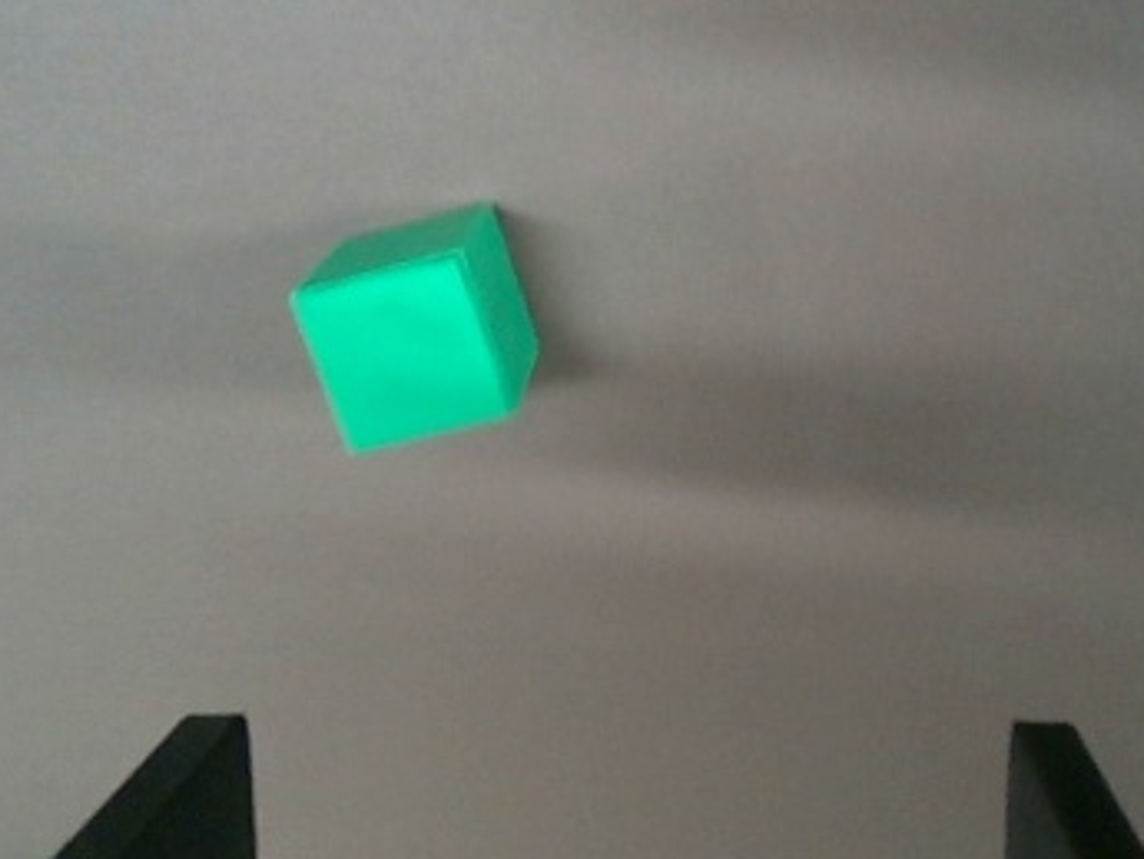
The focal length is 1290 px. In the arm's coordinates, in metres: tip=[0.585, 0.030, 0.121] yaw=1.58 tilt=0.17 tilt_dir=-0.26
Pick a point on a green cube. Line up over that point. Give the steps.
Green cube: at (419, 326)
Where the gripper would land: (689, 462)
Gap right in the picture ~ -0.046 m
Gap up in the picture ~ 0.042 m
Picture right, in the arm's axes = (cos(yaw), sin(yaw)) = (cos(1.58), sin(1.58)) = (-0.009, 1.000)
Picture up, in the arm's axes = (-sin(yaw), cos(yaw)) = (-1.000, -0.009)
Move = gap right * picture right + gap up * picture up = -0.046 * (-0.009, 1.000) + 0.042 * (-1.000, -0.009) = (-0.042, -0.046) m
Target = tip + move = (0.585, 0.030) + (-0.042, -0.046) = (0.543, -0.016) m
Distance to move = sqrt((-0.042)**2 + (-0.046)**2) = 0.062 m
Lined up before the move (within 0.02 m)? 0.062 >= 0.02, so no
